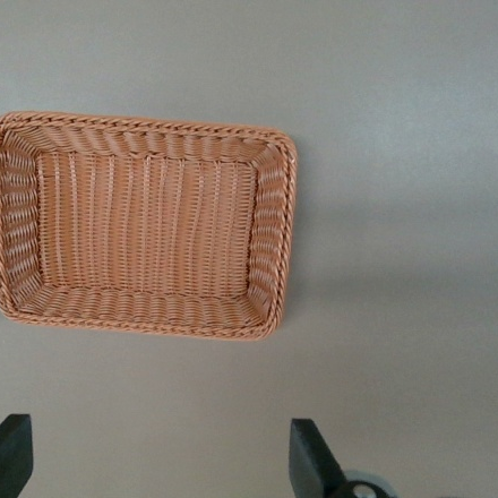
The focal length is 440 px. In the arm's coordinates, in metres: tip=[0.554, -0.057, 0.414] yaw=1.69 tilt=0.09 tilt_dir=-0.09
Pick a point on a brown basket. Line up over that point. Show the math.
Brown basket: pixel (144, 225)
Spot straight below the gripper: (187, 267)
Error right in the image ≈ -0.054 m
Error up in the image ≈ 0.054 m
Image right, in the arm's axes = (cos(yaw), sin(yaw)) = (cos(1.69), sin(1.69)) = (-0.119, 0.993)
Image up, in the arm's axes = (-sin(yaw), cos(yaw)) = (-0.993, -0.119)
Move = error right * image right + error up * image up = -0.054 * (-0.119, 0.993) + 0.054 * (-0.993, -0.119) = (-0.047, -0.060) m
New position = tip + move = (0.554, -0.057) + (-0.047, -0.060) = (0.507, -0.117) m
Distance to move = sqrt((-0.047)^2 + (-0.060)^2) = 0.076 m
Lined up already (within 0.02 m)? 0.076 >= 0.02, so no
